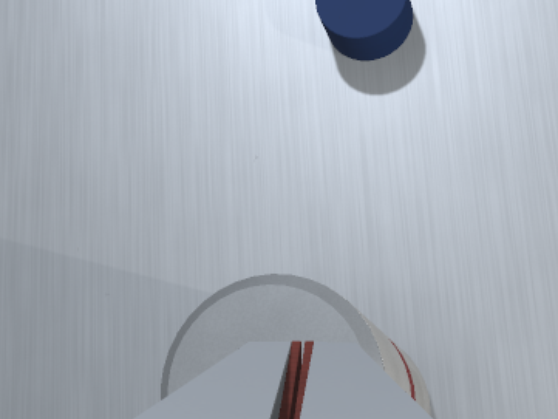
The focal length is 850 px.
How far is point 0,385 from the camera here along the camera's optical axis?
39.5 centimetres

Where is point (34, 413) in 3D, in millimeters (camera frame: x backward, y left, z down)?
(-386, 109, 92)

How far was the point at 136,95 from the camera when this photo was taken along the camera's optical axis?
0.419 meters

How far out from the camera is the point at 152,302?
0.385m

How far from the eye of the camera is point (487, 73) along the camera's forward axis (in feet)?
1.219

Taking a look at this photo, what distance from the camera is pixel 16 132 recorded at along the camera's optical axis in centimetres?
43.2

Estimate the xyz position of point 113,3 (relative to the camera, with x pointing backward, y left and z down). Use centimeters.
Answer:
(-43.7, 8.1, -10.1)

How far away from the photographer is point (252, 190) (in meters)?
0.387

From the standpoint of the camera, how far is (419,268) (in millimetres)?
355

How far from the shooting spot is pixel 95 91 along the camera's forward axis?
426 millimetres

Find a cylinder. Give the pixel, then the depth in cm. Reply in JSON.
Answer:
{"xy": [365, 6], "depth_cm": 37.3}
